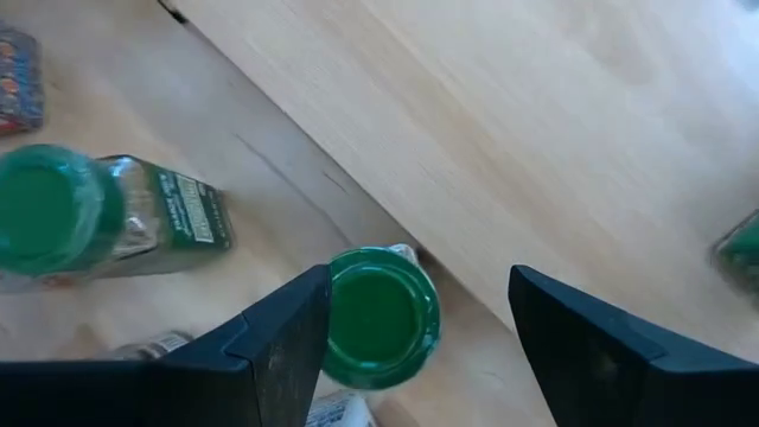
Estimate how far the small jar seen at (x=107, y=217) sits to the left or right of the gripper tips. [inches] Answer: left by 4.1
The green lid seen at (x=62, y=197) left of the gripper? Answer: Yes.
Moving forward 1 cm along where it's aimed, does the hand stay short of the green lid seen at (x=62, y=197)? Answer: Yes.
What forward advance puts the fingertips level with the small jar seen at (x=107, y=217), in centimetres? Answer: 2.6
